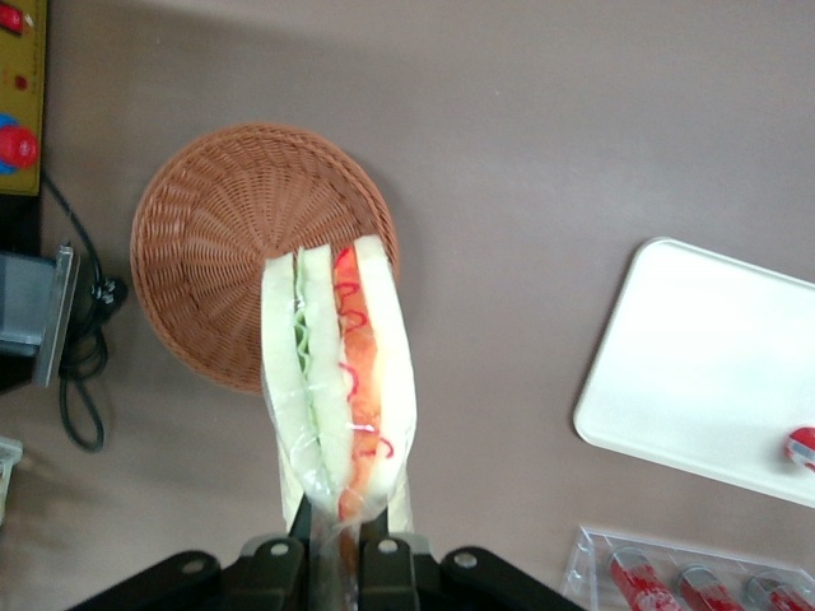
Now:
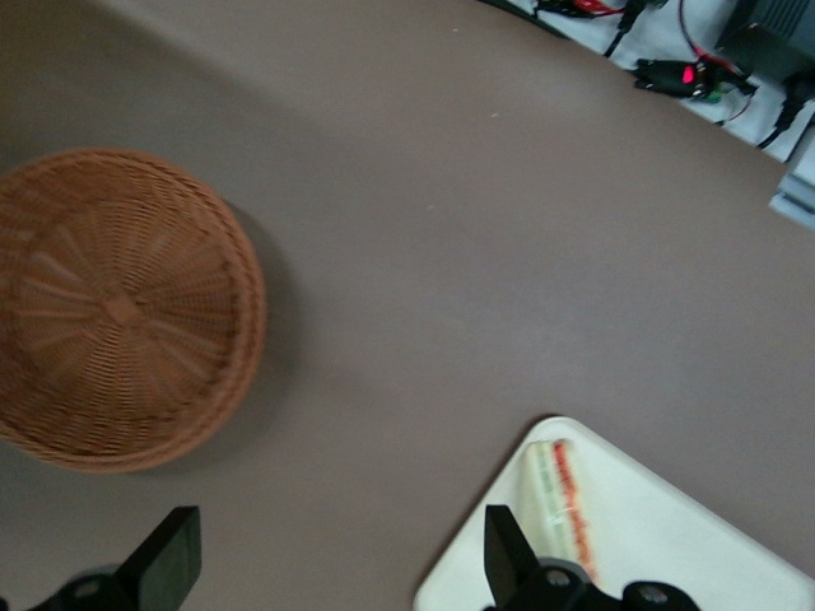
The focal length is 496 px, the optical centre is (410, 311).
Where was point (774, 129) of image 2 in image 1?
out of view
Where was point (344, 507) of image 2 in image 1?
[496, 367]
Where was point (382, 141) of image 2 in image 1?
[438, 47]
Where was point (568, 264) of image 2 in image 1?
[631, 104]
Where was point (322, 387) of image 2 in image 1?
[450, 276]
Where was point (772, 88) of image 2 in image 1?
out of view
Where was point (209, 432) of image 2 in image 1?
hidden
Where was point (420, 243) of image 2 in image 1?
[497, 128]
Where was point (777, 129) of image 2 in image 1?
out of view
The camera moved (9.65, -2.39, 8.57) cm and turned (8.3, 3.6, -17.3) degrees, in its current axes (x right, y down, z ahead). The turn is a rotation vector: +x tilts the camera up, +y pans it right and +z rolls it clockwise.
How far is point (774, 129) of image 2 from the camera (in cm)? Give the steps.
Match in image 1: out of view, so can't triangulate
Depth by eye: about 49.8 cm
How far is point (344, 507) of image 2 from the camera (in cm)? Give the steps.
Match in image 1: (496, 367)
Lens distortion: small
Corrected for the turn = (496, 367) rotated by (-8.3, -3.6, 17.3) degrees = (435, 459)
Shift in x = 435 - 344 = 91 px
Pixels from centre = 435 - 410 = 25 px
Depth = (focal length * move right - pixels from centre * move ahead) / shift = (496 * 9.65 - 25 * 8.57) / 91 = (4786.4 - 214.25) / 91 = 4572.15 / 91 = 50.2 cm
